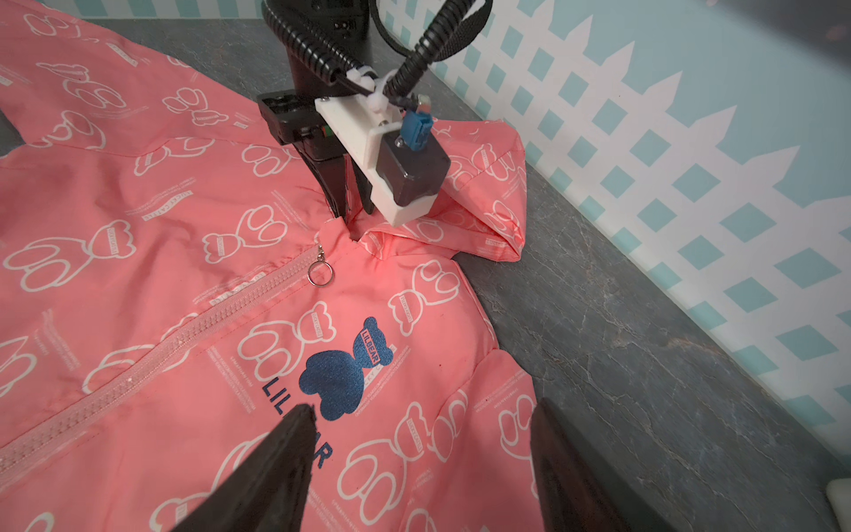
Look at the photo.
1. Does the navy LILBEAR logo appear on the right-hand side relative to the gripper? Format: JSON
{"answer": false}
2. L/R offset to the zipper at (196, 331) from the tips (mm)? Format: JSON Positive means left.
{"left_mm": 160}
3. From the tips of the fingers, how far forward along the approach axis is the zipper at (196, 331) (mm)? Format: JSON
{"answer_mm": 105}
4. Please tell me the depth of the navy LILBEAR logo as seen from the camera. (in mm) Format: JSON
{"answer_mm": 217}
